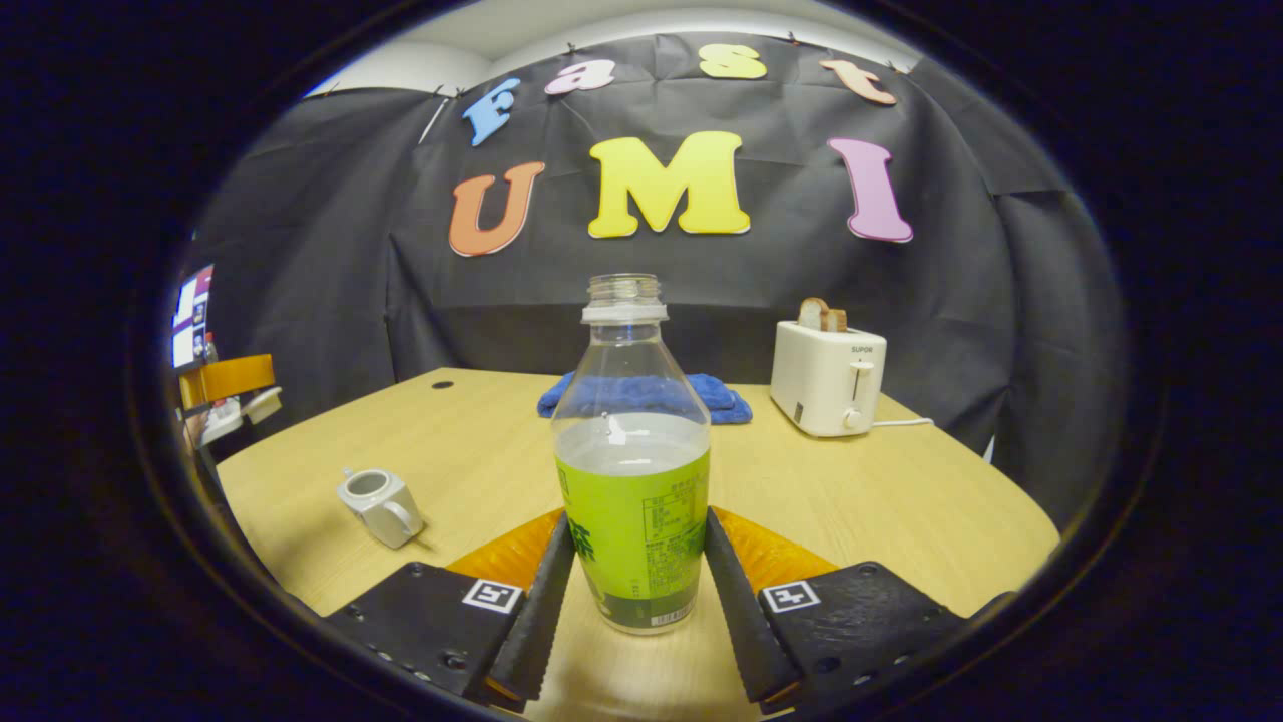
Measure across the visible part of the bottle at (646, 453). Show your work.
True span: about 5.4 cm
Edge pixels: (555, 452), (709, 455)
Span in the image = sqrt((709 - 555)^2 + (455 - 452)^2) = 154 px
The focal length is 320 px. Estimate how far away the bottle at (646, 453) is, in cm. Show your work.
Depth = focal length * true span / span in the image = 320 * 5.4 / 154 = 11.2 cm
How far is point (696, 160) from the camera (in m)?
0.58
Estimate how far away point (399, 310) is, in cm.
90.0
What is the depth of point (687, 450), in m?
0.10
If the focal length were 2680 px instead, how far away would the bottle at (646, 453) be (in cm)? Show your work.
Depth = focal length * true span / span in the image = 2680 * 5.4 / 154 = 94.0 cm
